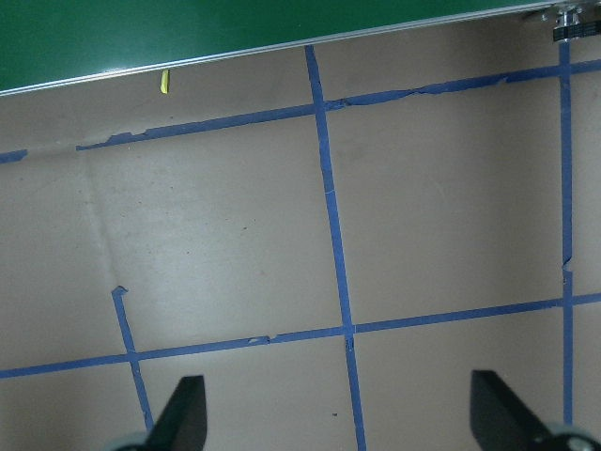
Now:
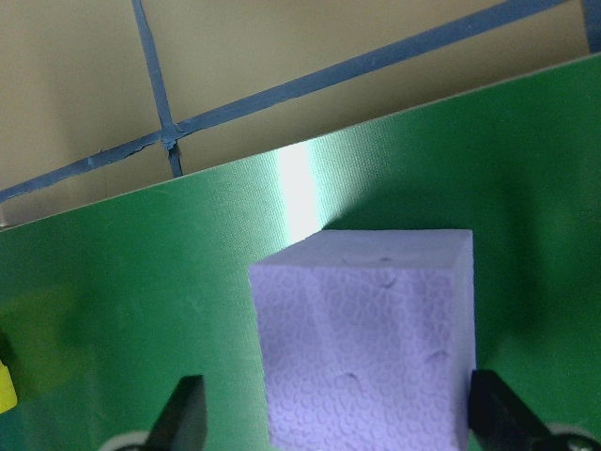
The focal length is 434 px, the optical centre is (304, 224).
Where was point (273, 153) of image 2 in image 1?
out of view
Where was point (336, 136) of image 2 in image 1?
out of view
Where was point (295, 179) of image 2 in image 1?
out of view
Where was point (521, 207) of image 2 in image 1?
out of view
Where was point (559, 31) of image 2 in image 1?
out of view
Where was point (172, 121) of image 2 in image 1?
out of view
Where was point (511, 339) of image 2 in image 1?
out of view
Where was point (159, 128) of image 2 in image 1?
out of view
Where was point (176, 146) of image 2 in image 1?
out of view
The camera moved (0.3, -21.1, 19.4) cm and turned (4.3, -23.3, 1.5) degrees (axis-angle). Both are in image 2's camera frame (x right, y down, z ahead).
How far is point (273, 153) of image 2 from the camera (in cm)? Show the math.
Match in image 1: out of view, so can't triangulate
Depth: about 18.8 cm
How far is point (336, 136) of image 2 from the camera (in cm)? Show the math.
Match in image 1: out of view, so can't triangulate
Depth: about 17.5 cm
